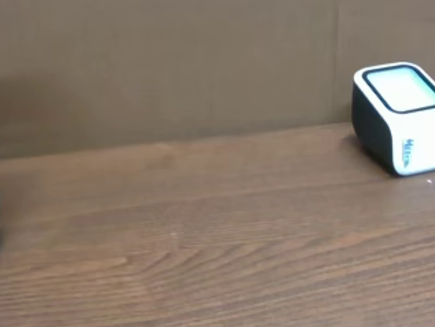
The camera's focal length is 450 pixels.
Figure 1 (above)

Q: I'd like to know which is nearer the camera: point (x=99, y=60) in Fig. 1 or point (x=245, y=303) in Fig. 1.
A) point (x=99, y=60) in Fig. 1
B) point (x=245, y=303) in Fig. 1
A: B)
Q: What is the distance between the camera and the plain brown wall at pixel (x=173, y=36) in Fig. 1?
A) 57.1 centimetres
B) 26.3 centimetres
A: A)
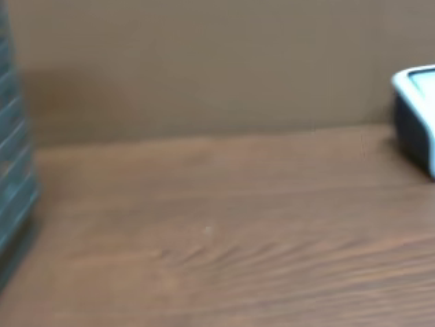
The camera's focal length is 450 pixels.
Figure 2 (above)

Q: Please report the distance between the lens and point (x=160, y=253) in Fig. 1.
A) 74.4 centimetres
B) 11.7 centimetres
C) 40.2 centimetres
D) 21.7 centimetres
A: C)
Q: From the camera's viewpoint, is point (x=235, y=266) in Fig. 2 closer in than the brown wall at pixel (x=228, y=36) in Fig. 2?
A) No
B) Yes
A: B)
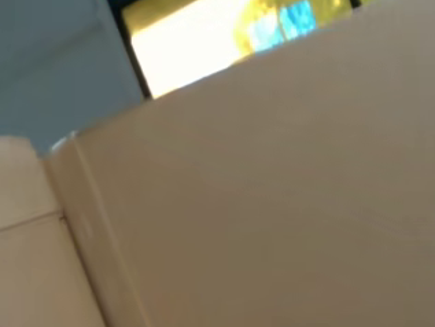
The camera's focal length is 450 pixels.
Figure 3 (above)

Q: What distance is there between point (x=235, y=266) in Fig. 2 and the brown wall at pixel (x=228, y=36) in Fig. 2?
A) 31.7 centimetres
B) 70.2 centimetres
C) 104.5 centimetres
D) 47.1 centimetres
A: A)
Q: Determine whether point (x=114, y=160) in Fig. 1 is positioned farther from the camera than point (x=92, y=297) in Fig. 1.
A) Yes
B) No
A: A)
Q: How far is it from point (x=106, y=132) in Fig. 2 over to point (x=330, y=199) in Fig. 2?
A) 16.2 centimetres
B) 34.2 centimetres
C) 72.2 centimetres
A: B)
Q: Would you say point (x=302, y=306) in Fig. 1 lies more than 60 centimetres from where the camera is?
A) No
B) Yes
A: A)
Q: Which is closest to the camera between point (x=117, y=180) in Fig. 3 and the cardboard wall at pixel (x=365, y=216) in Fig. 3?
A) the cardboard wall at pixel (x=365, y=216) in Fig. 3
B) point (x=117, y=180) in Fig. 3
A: A)
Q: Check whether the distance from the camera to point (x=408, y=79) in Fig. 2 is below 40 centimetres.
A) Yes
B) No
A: B)
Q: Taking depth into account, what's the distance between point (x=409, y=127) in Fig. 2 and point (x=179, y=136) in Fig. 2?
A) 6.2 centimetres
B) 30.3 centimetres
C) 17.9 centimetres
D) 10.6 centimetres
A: B)
